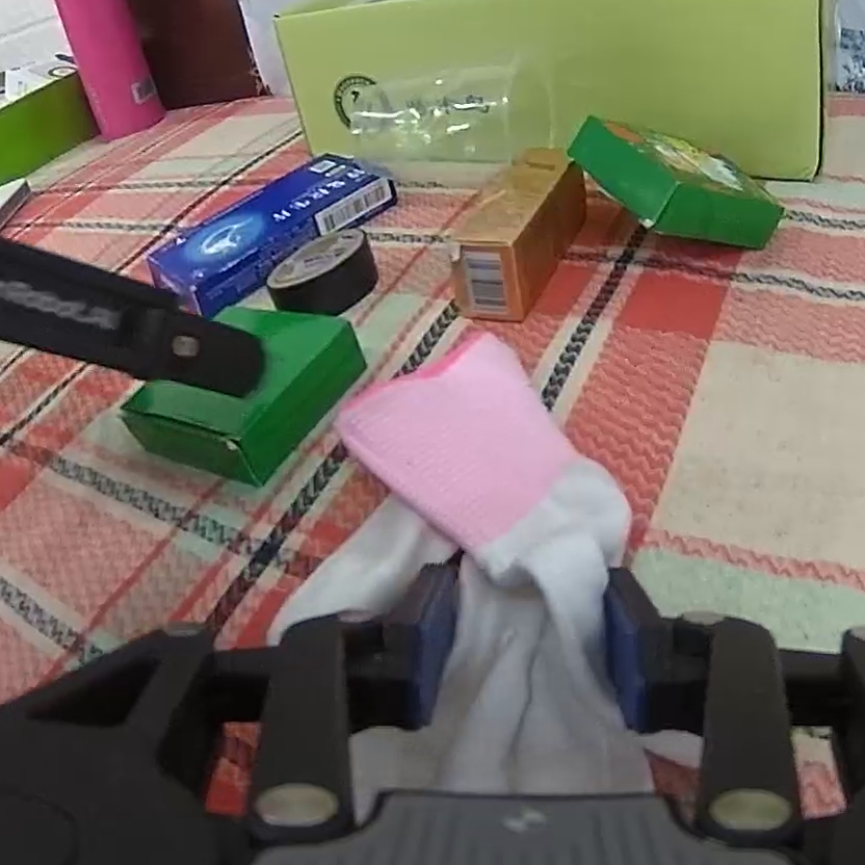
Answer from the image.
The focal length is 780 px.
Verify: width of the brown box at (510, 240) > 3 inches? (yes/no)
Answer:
No.
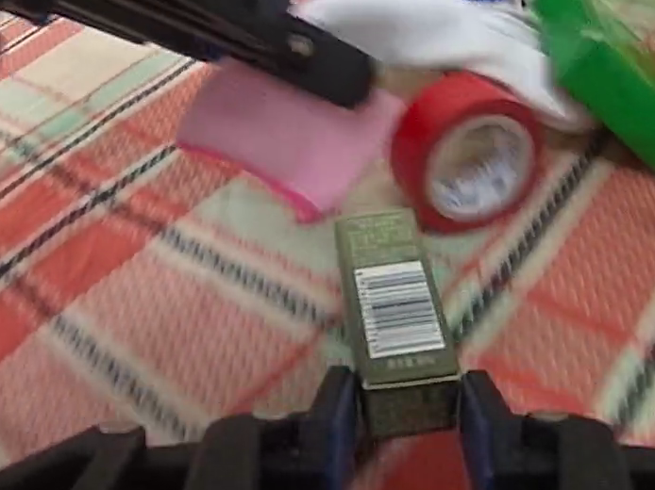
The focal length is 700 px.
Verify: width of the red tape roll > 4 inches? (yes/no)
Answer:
No.
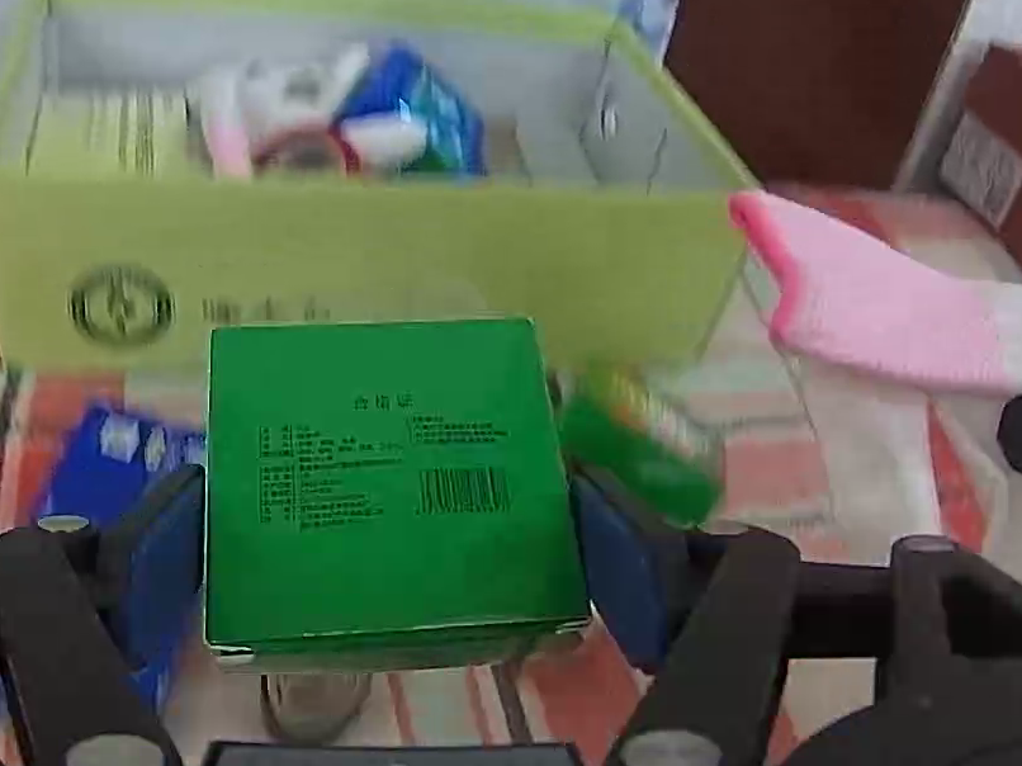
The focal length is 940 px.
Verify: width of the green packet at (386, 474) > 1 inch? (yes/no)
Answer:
Yes.
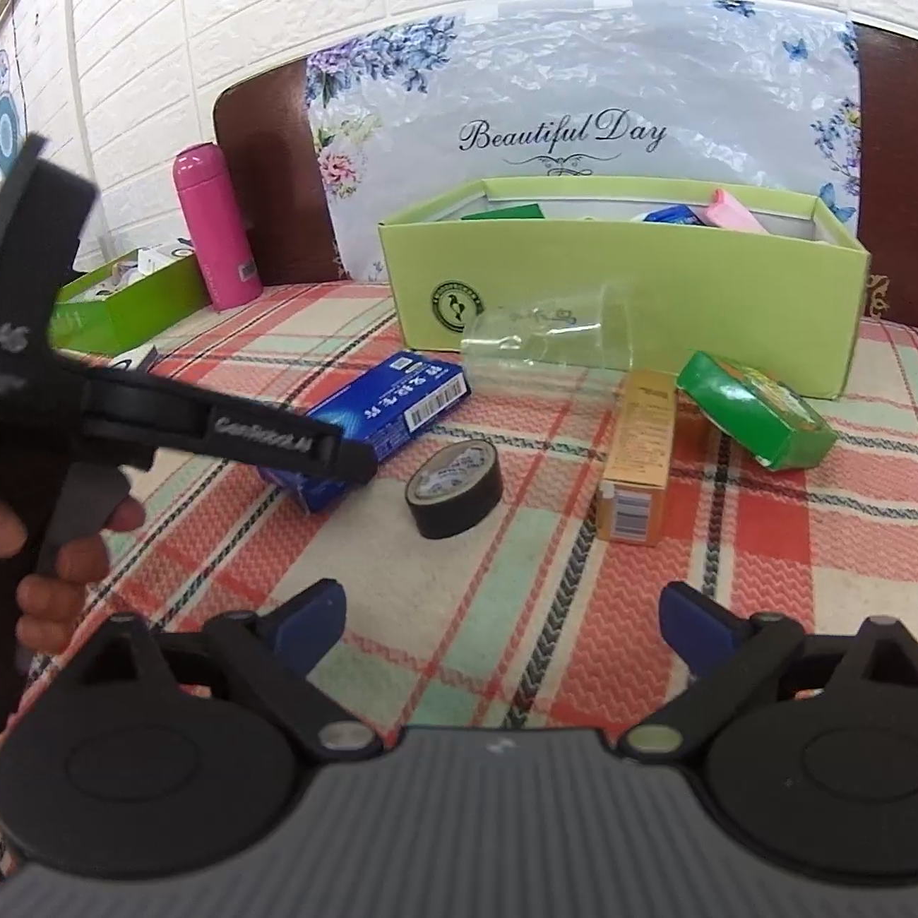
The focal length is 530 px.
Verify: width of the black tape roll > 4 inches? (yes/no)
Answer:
No.
